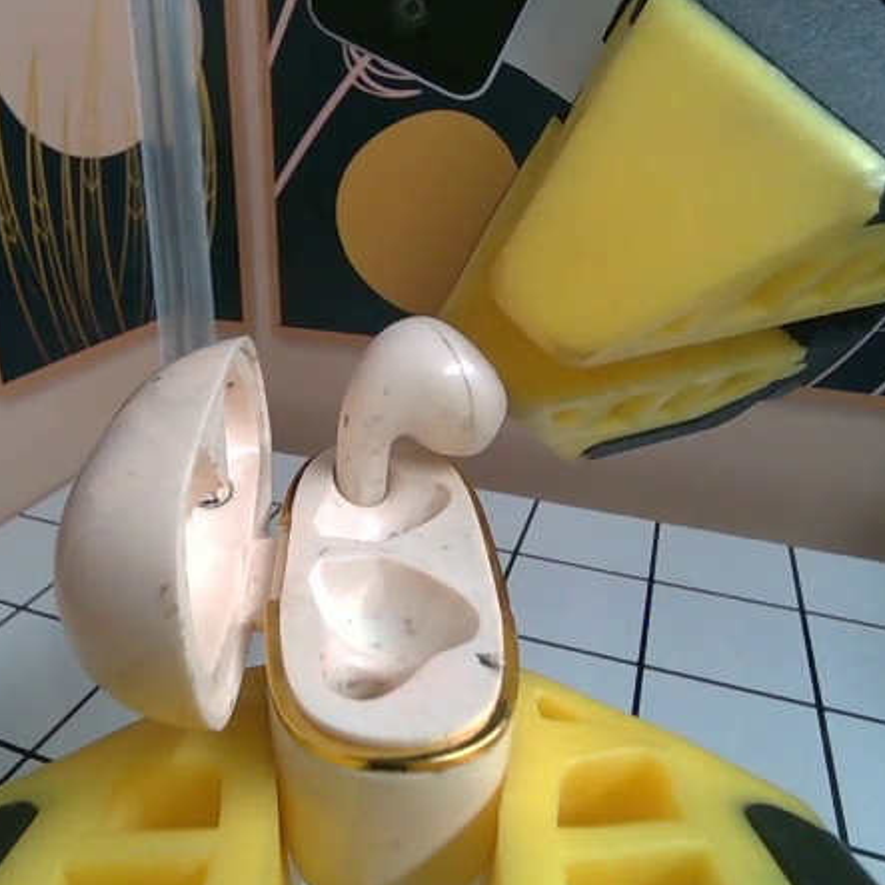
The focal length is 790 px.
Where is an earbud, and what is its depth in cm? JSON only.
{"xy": [422, 386], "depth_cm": 8.8}
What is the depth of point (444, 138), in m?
0.680
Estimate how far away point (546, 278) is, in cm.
8.7
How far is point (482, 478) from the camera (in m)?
0.769
